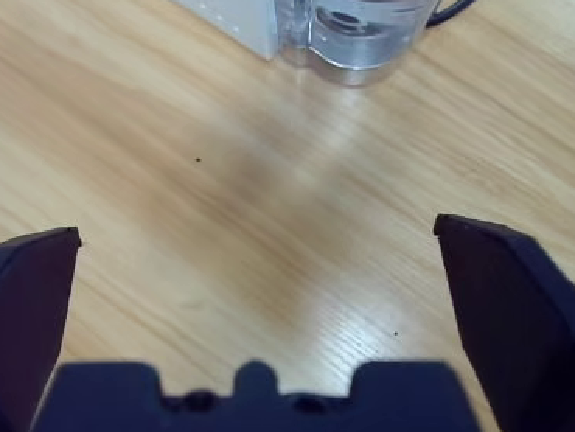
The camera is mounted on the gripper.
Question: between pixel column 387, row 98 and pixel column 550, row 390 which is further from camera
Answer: pixel column 387, row 98

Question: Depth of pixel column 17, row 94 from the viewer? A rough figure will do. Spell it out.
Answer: thirty centimetres

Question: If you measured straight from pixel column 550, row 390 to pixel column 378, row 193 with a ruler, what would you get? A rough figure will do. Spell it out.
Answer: twenty-one centimetres

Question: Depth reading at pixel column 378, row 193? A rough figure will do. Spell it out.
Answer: twenty-nine centimetres

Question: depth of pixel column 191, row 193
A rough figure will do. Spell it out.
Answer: twenty-nine centimetres

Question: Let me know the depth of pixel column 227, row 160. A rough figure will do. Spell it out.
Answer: twenty-nine centimetres

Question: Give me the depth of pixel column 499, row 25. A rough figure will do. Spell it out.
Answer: twenty-nine centimetres

